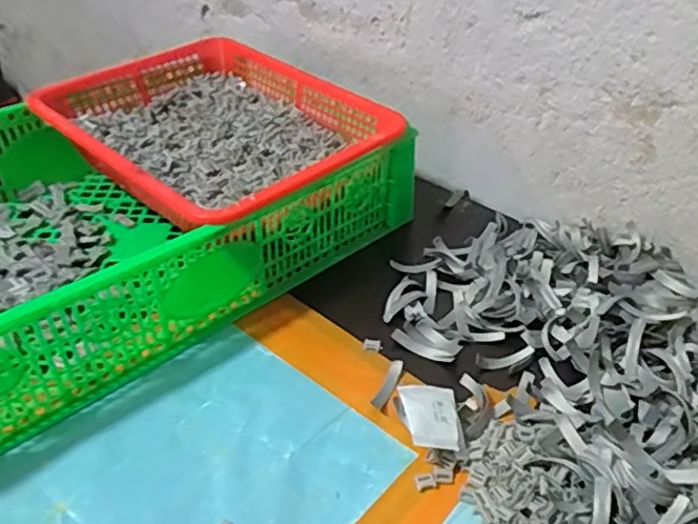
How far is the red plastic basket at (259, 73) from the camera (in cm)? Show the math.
Opposite edges: (26, 97), (407, 126)
Real size: about 36.6 cm
Size in the image = sqrt((407 - 26)^2 + (126 - 97)^2) = 382 px
Focal length: about 660 px
Depth = focal length * real size / size in the image = 660 * 36.6 / 382 = 63.2 cm
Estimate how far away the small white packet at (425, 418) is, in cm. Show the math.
Opposite edges: (428, 385), (428, 448)
Real size: about 4.4 cm
Size in the image = 448 - 385 = 63 px
Depth = focal length * real size / size in the image = 660 * 4.4 / 63 = 46.1 cm
